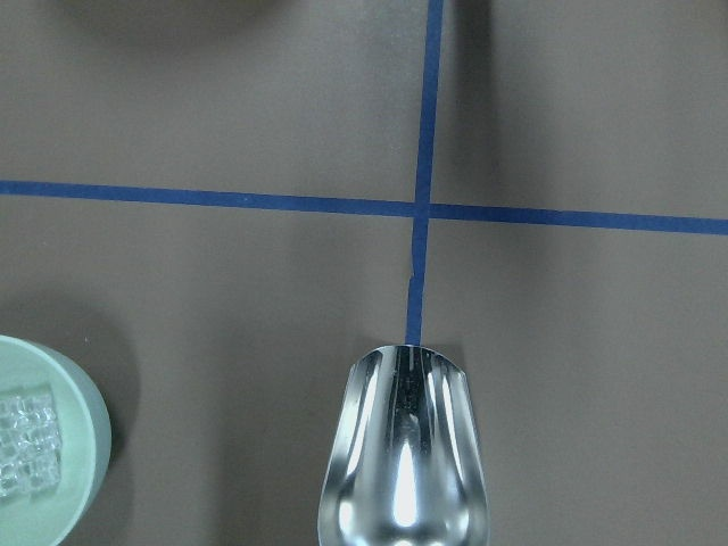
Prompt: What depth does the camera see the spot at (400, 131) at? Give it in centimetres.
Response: 35.6 centimetres

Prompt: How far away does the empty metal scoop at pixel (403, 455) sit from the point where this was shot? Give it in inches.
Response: 12.4 inches

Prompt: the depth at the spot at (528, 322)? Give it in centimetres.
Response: 34.4 centimetres

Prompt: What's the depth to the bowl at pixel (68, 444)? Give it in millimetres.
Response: 354 millimetres

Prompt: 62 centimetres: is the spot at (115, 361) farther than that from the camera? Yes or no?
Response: No

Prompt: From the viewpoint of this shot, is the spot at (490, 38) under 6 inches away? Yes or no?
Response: No

